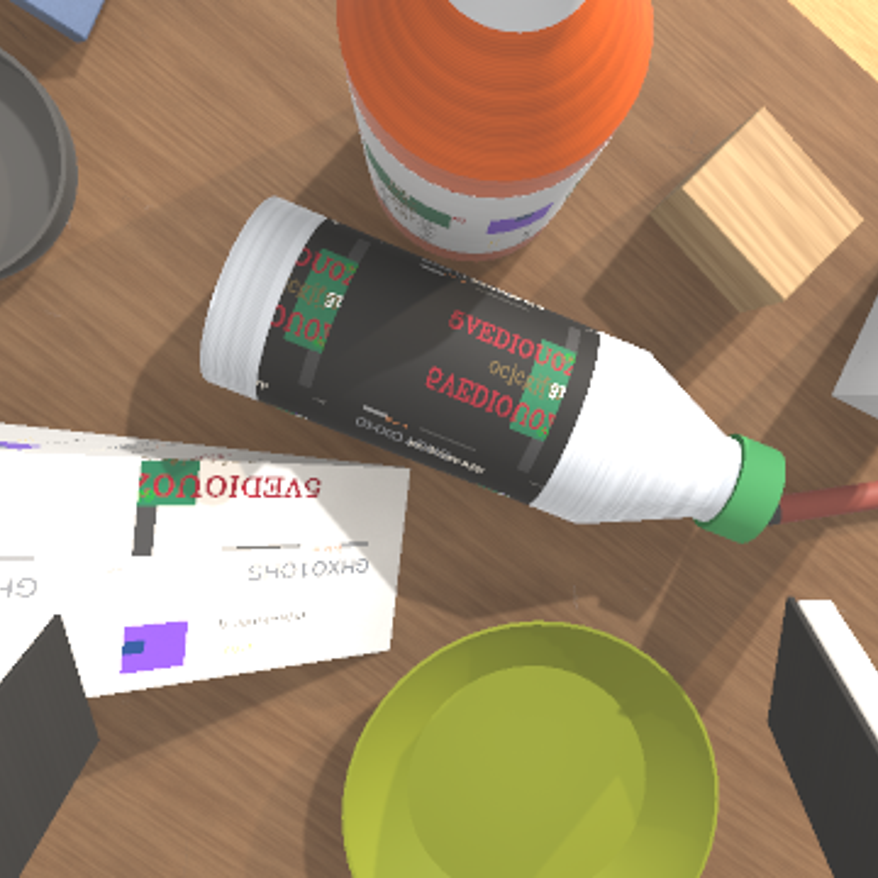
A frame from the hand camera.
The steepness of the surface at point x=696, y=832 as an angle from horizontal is 43°.
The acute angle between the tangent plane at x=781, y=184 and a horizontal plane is 0°.
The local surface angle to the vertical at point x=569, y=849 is 90°.
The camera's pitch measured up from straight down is 3°.
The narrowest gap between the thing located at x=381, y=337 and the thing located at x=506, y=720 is 3.2 centimeters.
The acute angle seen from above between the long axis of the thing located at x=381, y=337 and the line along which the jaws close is 23°.
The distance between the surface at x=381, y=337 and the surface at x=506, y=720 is 13.4 centimeters.
